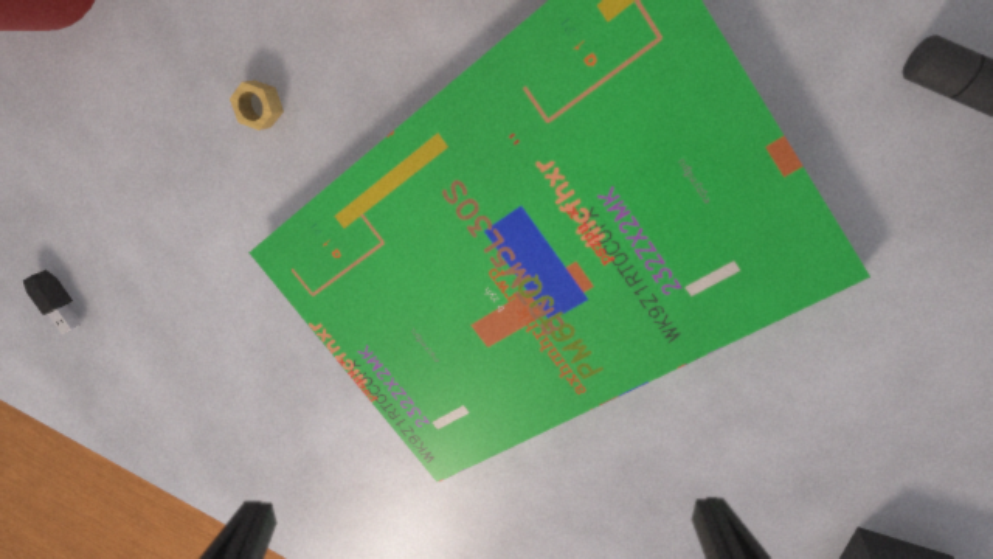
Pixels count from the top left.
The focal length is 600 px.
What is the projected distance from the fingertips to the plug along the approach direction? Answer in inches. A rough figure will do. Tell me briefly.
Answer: 7 in along the approach axis.
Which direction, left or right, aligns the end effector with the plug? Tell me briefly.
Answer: Looks like left.
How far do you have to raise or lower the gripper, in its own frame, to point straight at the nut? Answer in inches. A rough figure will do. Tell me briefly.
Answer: 2 in up in the wrist view.
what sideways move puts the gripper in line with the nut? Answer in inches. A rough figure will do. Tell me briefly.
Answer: Roughly 4 in left for the nut.
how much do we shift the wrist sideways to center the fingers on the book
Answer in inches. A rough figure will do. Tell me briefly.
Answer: About 1 in right.
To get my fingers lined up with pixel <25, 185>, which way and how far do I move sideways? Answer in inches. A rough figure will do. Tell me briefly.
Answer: 9 in left to line up with pixel <25, 185>.
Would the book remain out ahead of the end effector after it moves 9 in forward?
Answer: no
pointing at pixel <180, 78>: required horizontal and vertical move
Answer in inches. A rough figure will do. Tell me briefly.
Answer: 5 in left and 2 in up, then it's aligned.
